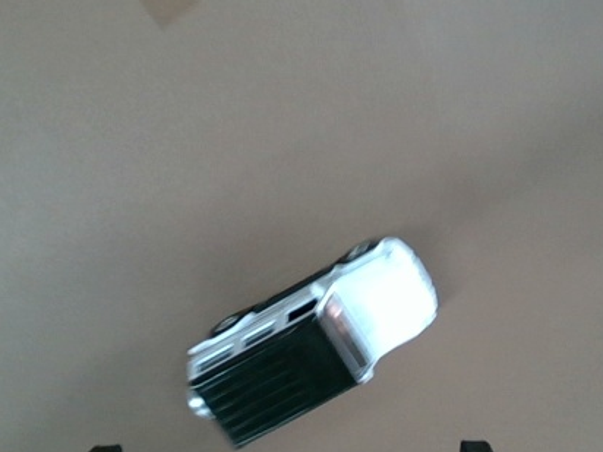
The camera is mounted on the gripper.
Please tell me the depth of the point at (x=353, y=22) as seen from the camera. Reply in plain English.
0.277 m or so.

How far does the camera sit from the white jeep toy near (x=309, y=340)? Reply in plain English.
0.266 m from the camera.

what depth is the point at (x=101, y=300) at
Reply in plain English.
0.310 m from the camera.

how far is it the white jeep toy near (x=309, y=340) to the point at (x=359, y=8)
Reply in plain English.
About 0.161 m, straight-line.

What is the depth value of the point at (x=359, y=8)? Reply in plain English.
It's about 0.275 m away.

